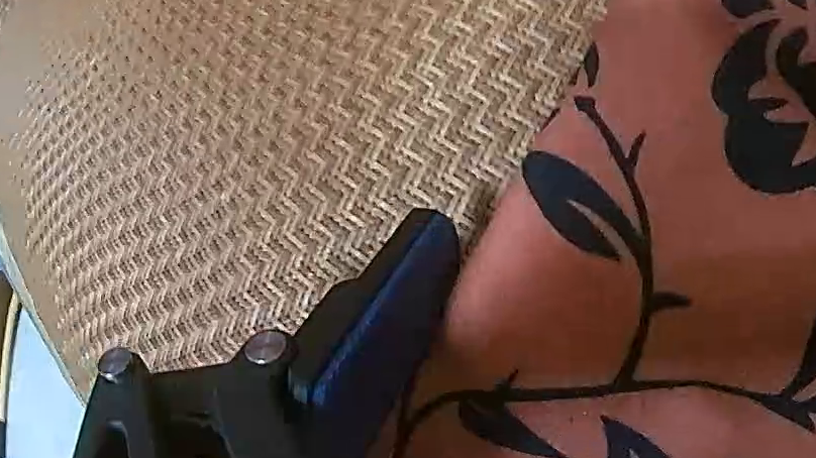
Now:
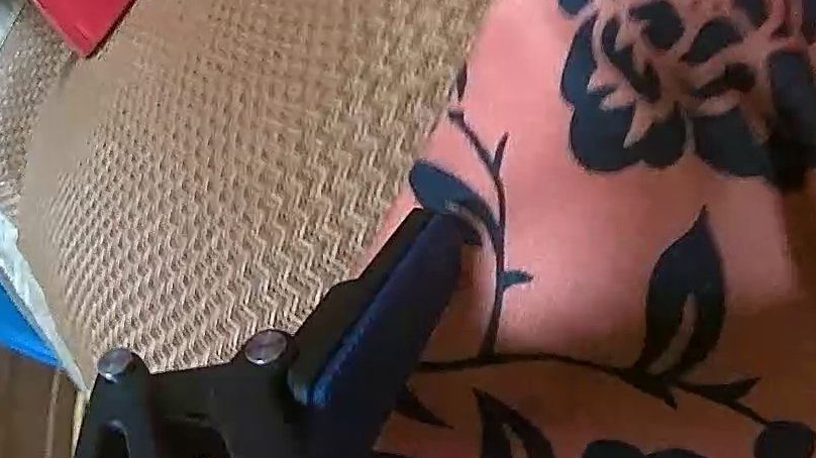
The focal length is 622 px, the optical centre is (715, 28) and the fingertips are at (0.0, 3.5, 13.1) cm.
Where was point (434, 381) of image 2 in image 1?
[556, 408]
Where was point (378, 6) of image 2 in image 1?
out of view
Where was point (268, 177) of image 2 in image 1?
[303, 130]
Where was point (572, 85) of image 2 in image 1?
[727, 90]
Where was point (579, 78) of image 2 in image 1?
[737, 84]
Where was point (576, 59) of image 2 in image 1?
[735, 62]
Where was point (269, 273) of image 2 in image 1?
[303, 247]
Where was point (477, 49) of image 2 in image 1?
[601, 28]
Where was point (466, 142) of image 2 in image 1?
[596, 135]
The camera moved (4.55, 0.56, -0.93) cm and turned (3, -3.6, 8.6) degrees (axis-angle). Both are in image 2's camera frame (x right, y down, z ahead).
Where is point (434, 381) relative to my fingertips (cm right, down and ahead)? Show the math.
Same point in image 1: (556, 408)
Lens distortion: too large to triangulate
Depth by eye ≈ 10.7 cm
Right of the camera ≈ -6.0 cm
Down from the camera ≈ 7.6 cm
Offset = (right, down, depth) - fingertips = (-6.0, 7.6, 10.7) - (0.0, 3.5, 13.1) = (-6.0, 4.1, -2.4) cm
Between the fingers? no
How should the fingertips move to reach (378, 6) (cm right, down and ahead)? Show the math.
Same point in image 1: out of view, so can't triangulate
Depth by eye ≈ 20.2 cm
Right of the camera ≈ -12.3 cm
Down from the camera ≈ -0.8 cm
Offset = (right, down, depth) - fingertips = (-12.3, -0.8, 20.2) - (0.0, 3.5, 13.1) = (-12.3, -4.3, 7.1) cm
Between the fingers? no
